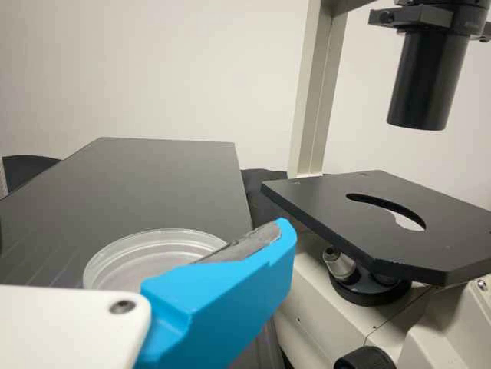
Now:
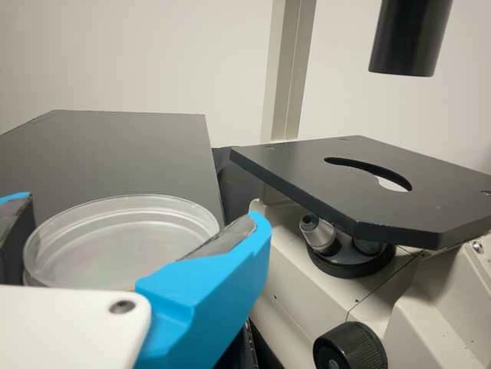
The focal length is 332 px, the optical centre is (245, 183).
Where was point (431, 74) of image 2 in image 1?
[443, 128]
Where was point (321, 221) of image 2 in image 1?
[342, 254]
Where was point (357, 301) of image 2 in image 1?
[374, 328]
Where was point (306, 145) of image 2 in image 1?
[330, 180]
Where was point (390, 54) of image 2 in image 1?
[406, 111]
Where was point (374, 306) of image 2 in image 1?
[389, 332]
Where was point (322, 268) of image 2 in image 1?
[343, 295]
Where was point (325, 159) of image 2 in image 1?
[347, 195]
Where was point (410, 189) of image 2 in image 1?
[424, 227]
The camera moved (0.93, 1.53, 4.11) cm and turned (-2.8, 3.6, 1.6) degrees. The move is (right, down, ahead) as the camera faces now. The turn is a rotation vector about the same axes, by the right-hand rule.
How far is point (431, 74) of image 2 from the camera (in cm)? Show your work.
Match in image 1: (443, 128)
Lens distortion: small
Corrected for the turn = (443, 128) rotated by (2.8, -3.6, -1.6) degrees = (416, 108)
Disparity in y = 108 - 74 = 34 px
Pixels from centre = 108 - 183 = -75 px
Depth = (focal length * move down - pixels from centre * move ahead) / disparity = (332 * 1.53 - (-75) * 4.11) / 34 = (507.96 - (-308.25)) / 34 = 816.21 / 34 = 24.0 cm
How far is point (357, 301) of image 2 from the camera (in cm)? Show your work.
Match in image 1: (374, 328)
Lens distortion: small
Corrected for the turn = (374, 328) rotated by (2.8, -3.6, -1.6) degrees = (352, 303)
Disparity in x = 352 - 357 = -5 px, too small to triangulate
Depth ≈ 26.5 cm
